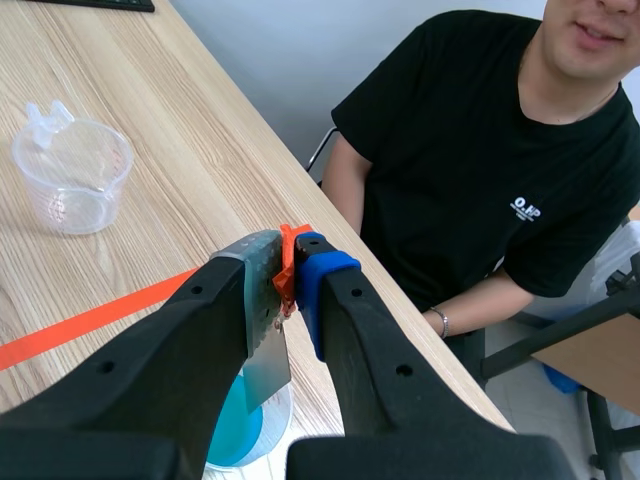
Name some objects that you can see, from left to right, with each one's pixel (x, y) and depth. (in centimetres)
1. orange tape strip: [23, 348], 32.4 cm
2. clear plastic cup: [75, 172], 41.8 cm
3. clear plastic cup: [275, 417], 32.1 cm
4. orange tape strip: [283, 282], 11.8 cm
5. white plastic bag: [588, 289], 143.9 cm

